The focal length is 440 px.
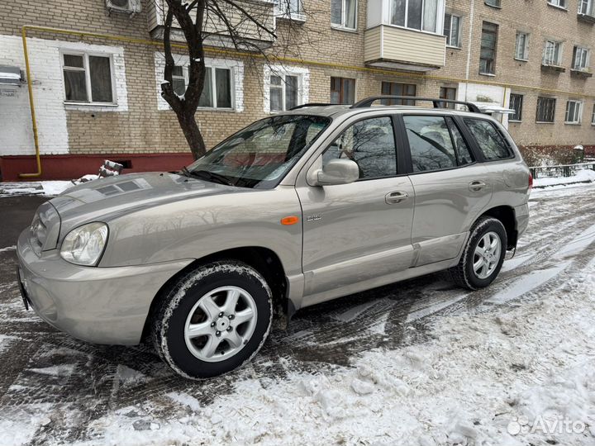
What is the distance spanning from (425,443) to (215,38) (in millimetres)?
11521

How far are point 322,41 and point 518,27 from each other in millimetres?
11297

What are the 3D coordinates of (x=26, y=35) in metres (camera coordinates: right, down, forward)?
(-6.15, -4.25, 9.89)

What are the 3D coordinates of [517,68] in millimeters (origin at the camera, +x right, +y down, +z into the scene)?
(10232, -7199, 20219)

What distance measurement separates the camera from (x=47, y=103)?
10.3 meters

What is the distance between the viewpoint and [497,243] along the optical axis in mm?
4422

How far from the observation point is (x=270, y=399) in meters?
2.59

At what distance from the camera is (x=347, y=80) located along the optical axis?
15.1m

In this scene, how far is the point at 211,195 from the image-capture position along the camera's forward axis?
276 centimetres

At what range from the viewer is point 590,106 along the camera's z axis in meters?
24.8

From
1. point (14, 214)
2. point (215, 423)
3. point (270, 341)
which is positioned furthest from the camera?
point (14, 214)

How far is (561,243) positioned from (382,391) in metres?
4.90

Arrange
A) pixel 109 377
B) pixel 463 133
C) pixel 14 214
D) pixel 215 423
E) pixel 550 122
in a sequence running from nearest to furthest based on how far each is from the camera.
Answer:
pixel 215 423, pixel 109 377, pixel 463 133, pixel 14 214, pixel 550 122

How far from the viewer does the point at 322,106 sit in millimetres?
3889

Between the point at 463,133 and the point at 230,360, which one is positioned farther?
the point at 463,133

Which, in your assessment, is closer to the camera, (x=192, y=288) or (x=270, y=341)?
(x=192, y=288)

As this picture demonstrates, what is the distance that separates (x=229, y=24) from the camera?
7965mm

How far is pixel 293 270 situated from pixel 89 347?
1613 millimetres

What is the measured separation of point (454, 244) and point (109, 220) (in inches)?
116

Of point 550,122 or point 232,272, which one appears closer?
point 232,272

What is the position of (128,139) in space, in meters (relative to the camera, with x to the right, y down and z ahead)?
(-4.43, -2.20, 11.40)

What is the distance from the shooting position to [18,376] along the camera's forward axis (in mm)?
2801

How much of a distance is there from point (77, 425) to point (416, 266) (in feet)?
8.96
